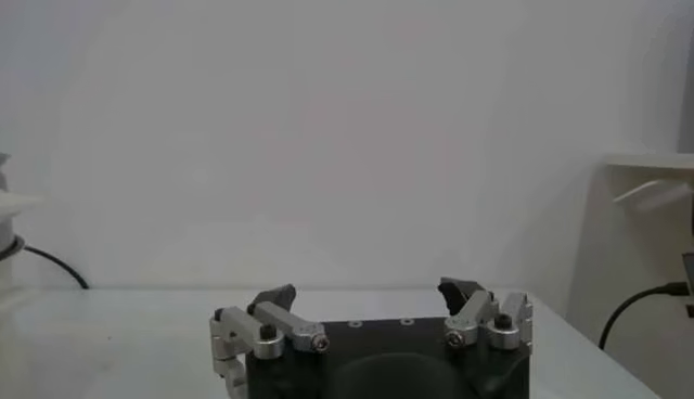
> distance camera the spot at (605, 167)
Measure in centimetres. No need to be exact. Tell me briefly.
52 centimeters, roughly.
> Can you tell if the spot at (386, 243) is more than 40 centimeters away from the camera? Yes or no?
Yes.
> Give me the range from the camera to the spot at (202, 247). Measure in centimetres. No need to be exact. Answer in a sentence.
It's about 58 centimeters away.
